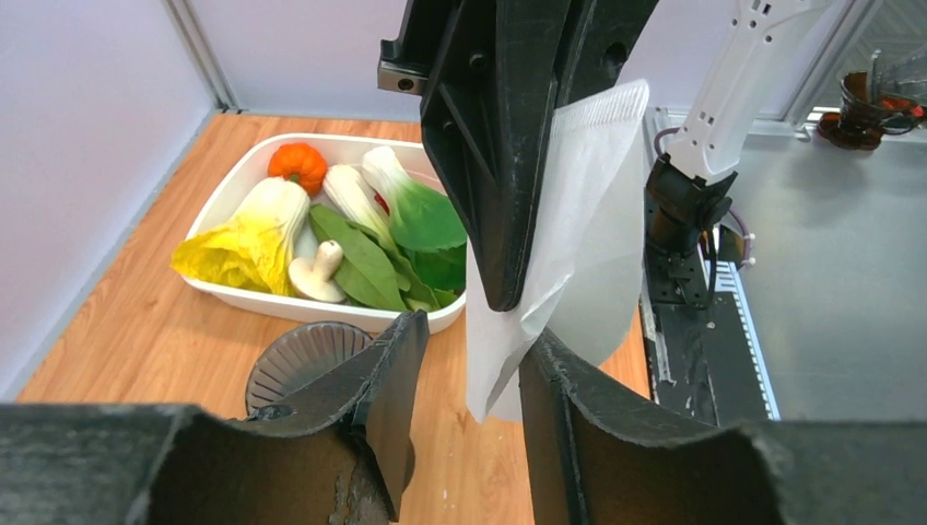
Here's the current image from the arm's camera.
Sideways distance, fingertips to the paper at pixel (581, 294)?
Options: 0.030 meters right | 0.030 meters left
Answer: 0.030 meters right
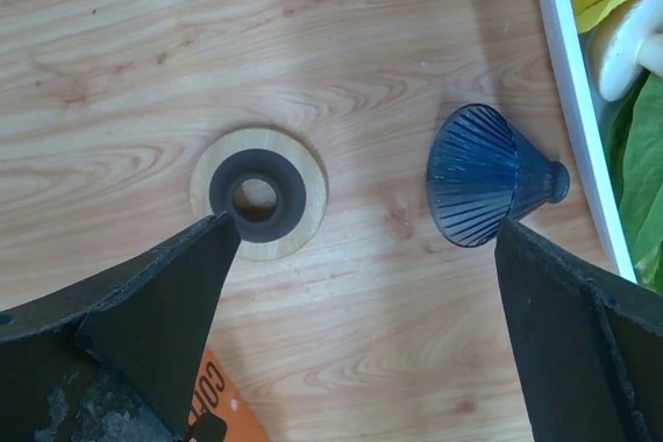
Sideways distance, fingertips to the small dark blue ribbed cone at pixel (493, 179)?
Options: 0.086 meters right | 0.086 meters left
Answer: 0.086 meters right
